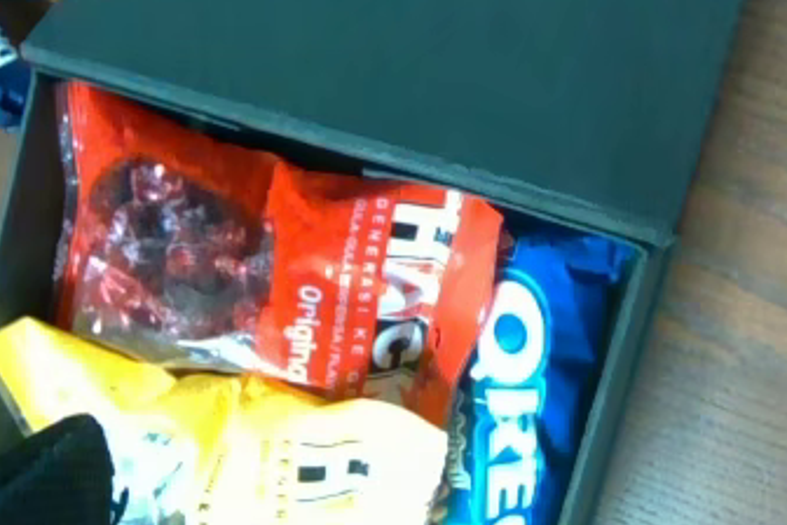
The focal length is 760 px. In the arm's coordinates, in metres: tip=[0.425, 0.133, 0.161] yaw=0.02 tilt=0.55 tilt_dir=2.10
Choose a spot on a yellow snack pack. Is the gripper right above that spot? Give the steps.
Yellow snack pack: at (279, 481)
Going straight down, the gripper lands at: (603, 333)
Error right in the image ≈ -0.086 m
Error up in the image ≈ -0.041 m
Image right, in the arm's axes = (cos(yaw), sin(yaw)) = (cos(0.02), sin(0.02)) = (1.000, 0.020)
Image up, in the arm's axes = (-sin(yaw), cos(yaw)) = (-0.020, 1.000)
Move = error right × image right + error up × image up = -0.086 × (1.000, 0.020) + (-0.041) × (-0.020, 1.000) = (-0.085, -0.043) m
New position = tip + move = (0.425, 0.133) + (-0.085, -0.043) = (0.340, 0.090) m
Distance to move = √((-0.085)² + (-0.043)²) = 0.095 m
Lined up (within 0.02 m)? 0.095 ≥ 0.02, so no
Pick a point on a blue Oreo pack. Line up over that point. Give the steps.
Blue Oreo pack: at (530, 378)
Going straight down, the gripper lands at: (603, 333)
Error right in the image ≈ -0.020 m
Error up in the image ≈ -0.013 m
Image right, in the arm's axes = (cos(yaw), sin(yaw)) = (cos(0.02), sin(0.02)) = (1.000, 0.020)
Image up, in the arm's axes = (-sin(yaw), cos(yaw)) = (-0.020, 1.000)
Move = error right × image right + error up × image up = -0.020 × (1.000, 0.020) + (-0.013) × (-0.020, 1.000) = (-0.020, -0.013) m
New position = tip + move = (0.425, 0.133) + (-0.020, -0.013) = (0.405, 0.120) m
Distance to move = √((-0.020)² + (-0.013)²) = 0.024 m
Lined up already (within 0.02 m)? 0.024 ≥ 0.02, so no
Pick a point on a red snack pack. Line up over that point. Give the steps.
Red snack pack: at (249, 266)
Going straight down, the gripper lands at: (603, 333)
Error right in the image ≈ -0.110 m
Error up in the image ≈ 0.018 m
Image right, in the arm's axes = (cos(yaw), sin(yaw)) = (cos(0.02), sin(0.02)) = (1.000, 0.020)
Image up, in the arm's axes = (-sin(yaw), cos(yaw)) = (-0.020, 1.000)
Move = error right × image right + error up × image up = -0.110 × (1.000, 0.020) + 0.018 × (-0.020, 1.000) = (-0.110, 0.016) m
New position = tip + move = (0.425, 0.133) + (-0.110, 0.016) = (0.315, 0.149) m
Distance to move = √((-0.110)² + 0.016²) = 0.111 m
Lined up already (within 0.02 m)? 0.111 ≥ 0.02, so no
